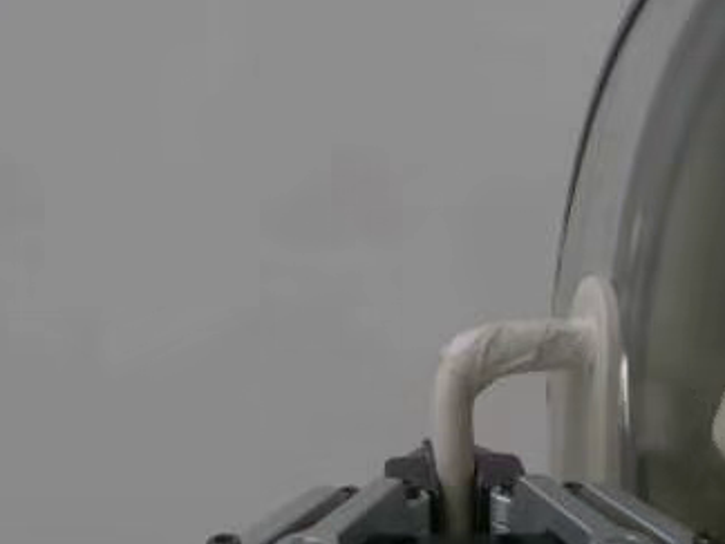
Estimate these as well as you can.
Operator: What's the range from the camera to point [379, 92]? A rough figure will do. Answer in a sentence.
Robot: It's roughly 19 inches from the lens.
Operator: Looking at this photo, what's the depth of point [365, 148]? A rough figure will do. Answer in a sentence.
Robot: The camera is 19 inches from point [365, 148].
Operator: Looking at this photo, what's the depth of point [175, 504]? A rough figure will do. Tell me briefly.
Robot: 18 inches.
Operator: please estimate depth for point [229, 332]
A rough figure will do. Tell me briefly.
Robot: About 18 inches from the camera.
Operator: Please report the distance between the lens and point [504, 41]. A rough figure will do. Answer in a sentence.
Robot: The depth is 19 inches.
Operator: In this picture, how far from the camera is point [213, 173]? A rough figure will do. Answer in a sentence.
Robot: The depth is 19 inches.
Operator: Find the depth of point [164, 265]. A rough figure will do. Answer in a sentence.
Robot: I'd say 19 inches.
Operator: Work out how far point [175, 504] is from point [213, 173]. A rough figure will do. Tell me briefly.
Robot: Looks like 8 inches.
